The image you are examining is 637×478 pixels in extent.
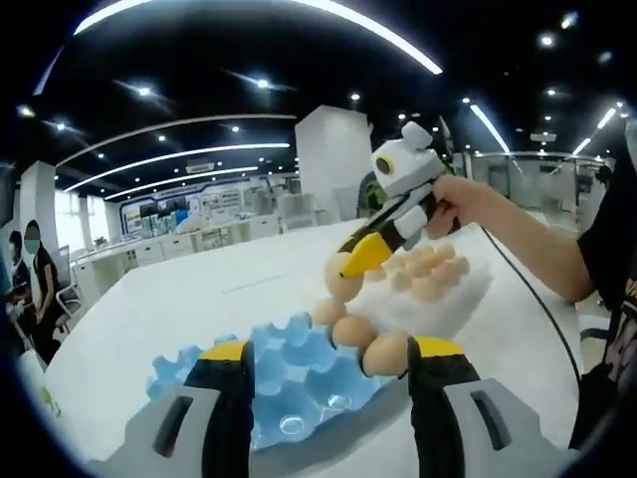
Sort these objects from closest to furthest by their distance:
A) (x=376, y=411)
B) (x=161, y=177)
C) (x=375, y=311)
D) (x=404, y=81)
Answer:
(x=376, y=411), (x=375, y=311), (x=404, y=81), (x=161, y=177)

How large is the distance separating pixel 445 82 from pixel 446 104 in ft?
2.360

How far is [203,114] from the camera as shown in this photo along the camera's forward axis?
286.4 centimetres

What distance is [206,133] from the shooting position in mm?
3576

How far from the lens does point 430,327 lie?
19.1 centimetres

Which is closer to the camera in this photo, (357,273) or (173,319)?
(357,273)

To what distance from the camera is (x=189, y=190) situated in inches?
195.20

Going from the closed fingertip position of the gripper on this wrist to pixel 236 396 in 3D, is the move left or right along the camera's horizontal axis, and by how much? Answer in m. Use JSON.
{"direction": "left", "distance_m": 0.031}

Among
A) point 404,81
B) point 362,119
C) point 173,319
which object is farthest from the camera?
point 362,119

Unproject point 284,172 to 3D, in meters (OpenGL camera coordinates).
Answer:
(-1.195, 1.973, -5.679)

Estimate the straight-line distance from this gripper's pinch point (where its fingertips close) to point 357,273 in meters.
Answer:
0.074

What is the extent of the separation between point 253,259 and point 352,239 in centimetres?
50.7

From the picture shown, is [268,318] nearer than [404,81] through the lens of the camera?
Yes

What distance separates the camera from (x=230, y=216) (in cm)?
313.5

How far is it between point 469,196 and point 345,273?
0.185 metres

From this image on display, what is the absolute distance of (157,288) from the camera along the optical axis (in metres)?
0.458

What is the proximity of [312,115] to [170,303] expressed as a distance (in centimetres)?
389.3

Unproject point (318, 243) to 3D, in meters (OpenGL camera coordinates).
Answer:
(-0.027, -0.004, -0.779)

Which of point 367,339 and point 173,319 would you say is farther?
point 173,319

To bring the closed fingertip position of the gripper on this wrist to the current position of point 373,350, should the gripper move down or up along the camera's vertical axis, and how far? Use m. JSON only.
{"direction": "down", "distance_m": 0.040}

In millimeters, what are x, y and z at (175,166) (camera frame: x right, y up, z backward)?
(-4273, 2144, -4585)

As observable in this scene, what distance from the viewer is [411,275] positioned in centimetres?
29.0

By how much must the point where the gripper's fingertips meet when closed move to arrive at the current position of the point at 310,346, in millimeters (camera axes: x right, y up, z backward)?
(-14, -53, -69)

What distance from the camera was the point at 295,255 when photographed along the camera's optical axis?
0.660 metres

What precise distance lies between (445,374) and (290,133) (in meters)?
5.196

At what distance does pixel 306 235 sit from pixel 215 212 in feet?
8.827

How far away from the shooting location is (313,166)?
371.6 centimetres
